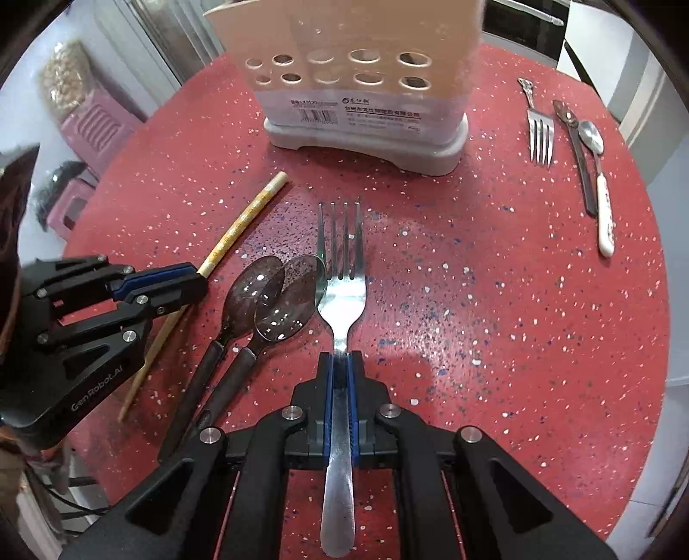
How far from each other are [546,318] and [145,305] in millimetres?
216

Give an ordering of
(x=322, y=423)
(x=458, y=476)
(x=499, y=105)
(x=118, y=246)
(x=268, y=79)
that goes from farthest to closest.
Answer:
(x=118, y=246)
(x=499, y=105)
(x=268, y=79)
(x=322, y=423)
(x=458, y=476)

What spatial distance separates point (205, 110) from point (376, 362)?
0.355 metres

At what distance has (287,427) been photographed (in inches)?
2.84

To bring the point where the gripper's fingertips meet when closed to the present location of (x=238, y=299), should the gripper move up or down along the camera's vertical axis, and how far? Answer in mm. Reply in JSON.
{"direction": "up", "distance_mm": 34}

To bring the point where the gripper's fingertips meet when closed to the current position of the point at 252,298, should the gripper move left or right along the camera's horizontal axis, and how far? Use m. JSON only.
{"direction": "left", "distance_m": 0.046}

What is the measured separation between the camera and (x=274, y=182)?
6.54 inches

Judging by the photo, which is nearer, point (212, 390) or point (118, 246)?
point (212, 390)

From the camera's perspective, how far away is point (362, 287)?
136mm

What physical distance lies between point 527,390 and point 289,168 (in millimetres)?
210

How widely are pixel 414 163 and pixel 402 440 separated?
14.7cm

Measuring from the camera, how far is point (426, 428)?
0.070 m

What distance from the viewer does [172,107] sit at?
0.298 metres

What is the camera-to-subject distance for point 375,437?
0.071 meters

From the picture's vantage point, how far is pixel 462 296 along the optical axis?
12.8 cm

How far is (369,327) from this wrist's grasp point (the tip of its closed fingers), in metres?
0.025

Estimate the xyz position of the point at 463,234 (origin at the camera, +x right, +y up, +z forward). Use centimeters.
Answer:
(7.3, 3.5, 13.8)

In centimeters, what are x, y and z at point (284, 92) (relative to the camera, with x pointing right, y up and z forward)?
(-3.0, 11.6, 11.8)

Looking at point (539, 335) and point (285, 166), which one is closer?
point (539, 335)

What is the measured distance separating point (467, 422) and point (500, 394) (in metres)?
0.023

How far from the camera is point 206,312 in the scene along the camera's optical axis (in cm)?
15.4

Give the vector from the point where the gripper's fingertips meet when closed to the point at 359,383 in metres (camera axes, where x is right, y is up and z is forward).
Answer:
(0.007, 0.003, -0.033)

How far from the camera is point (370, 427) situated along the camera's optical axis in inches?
2.97

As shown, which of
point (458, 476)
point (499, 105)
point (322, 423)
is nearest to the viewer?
point (458, 476)

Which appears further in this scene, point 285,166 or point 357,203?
point 285,166

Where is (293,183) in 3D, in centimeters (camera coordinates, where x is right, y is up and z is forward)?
(-3.1, 7.7, 17.2)

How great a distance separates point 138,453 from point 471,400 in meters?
0.233
